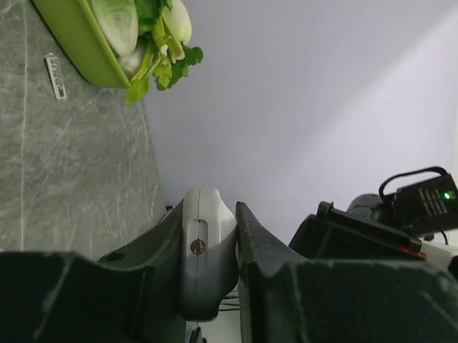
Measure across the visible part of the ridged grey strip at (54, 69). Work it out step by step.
Real size ≈ 6.3 cm
Edges: (50, 53), (62, 99)
Size in pixels = √((62 - 50)² + (99 - 53)²) = 48 px
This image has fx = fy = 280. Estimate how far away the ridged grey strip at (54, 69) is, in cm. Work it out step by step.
Distance = focal length × real size / size in pixels = 280 × 6.3 / 48 = 36.8 cm
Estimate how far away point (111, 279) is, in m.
0.046
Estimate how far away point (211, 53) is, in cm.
74.1
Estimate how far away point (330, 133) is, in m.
0.772
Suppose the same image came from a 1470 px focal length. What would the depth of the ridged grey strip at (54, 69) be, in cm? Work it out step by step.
Distance = focal length × real size / size in pixels = 1470 × 6.3 / 48 = 192.9 cm
